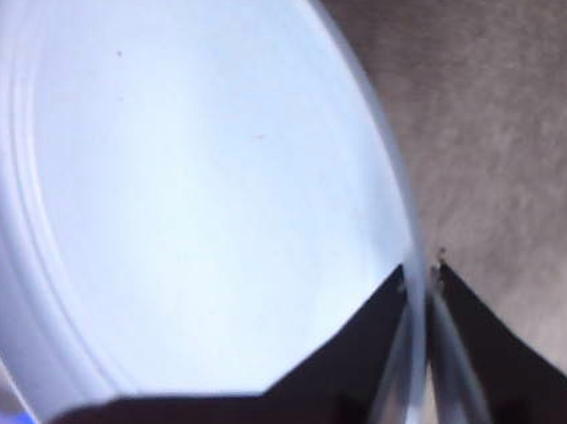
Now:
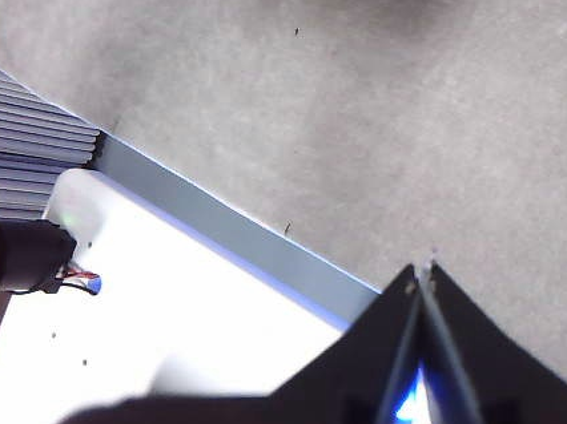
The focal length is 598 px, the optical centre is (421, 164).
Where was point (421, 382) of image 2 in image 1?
moved
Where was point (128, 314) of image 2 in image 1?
out of view
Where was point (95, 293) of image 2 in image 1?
out of view
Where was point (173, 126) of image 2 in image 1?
out of view
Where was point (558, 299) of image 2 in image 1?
hidden
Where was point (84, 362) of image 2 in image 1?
out of view
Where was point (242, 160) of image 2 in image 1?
out of view
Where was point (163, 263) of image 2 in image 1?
out of view
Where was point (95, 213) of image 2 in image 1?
out of view
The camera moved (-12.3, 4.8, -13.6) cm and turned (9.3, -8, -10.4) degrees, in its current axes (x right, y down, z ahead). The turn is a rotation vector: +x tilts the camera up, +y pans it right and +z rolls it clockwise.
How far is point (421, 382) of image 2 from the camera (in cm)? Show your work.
In image 1: it moved, so can't triangulate
Estimated depth ~ 11.9 cm
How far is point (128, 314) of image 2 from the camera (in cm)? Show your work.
In image 1: out of view, so can't triangulate
Estimated depth ~ 52.8 cm
